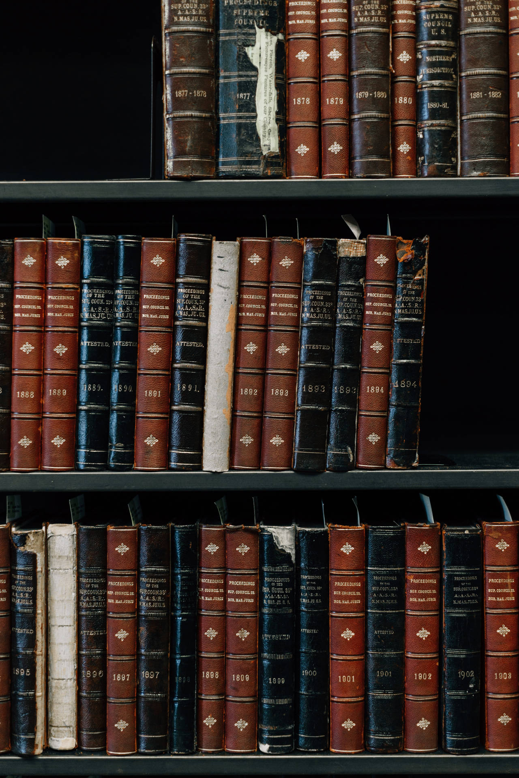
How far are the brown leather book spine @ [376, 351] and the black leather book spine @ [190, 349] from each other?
Approximately 7.4 inches.
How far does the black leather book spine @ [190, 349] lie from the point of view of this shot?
Approximately 31.6 inches.
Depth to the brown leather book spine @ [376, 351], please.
Approximately 31.7 inches.
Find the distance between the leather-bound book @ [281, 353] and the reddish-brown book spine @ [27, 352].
Approximately 10.1 inches.
